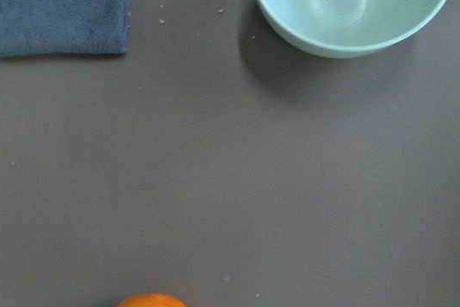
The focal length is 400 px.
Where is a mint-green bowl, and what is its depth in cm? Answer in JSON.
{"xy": [349, 16], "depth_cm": 30.3}
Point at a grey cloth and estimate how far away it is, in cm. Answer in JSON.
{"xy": [54, 16], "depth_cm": 33.3}
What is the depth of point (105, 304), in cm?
32.0
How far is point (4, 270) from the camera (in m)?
0.332
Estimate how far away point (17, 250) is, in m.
0.332
